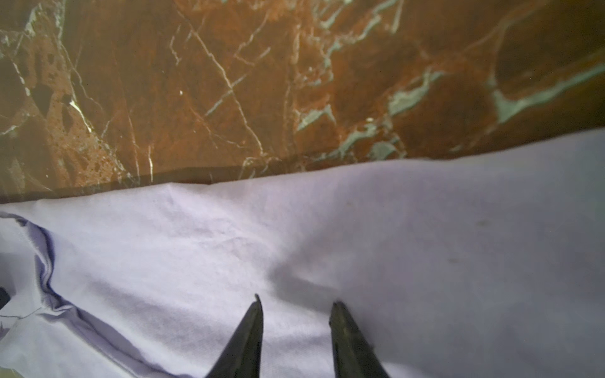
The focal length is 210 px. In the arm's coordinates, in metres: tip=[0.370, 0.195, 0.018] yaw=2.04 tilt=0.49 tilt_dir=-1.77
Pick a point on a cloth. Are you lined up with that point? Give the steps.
Cloth: at (326, 244)
Spot straight below the gripper: (297, 303)
Gap right in the image: about 0.014 m
Gap up in the image: about 0.029 m
Image right, in the arm's axes = (cos(yaw), sin(yaw)) = (cos(2.04), sin(2.04)) = (-0.452, 0.892)
Image up, in the arm's axes = (-sin(yaw), cos(yaw)) = (-0.892, -0.452)
Move = gap right * image right + gap up * image up = 0.014 * (-0.452, 0.892) + 0.029 * (-0.892, -0.452) = (-0.032, -0.001) m
Goal = tip + move = (0.370, 0.195) + (-0.032, -0.001) = (0.338, 0.194) m
Distance to move = sqrt((-0.032)^2 + (-0.001)^2) = 0.032 m
Lined up (within 0.02 m)? 0.032 >= 0.02, so no
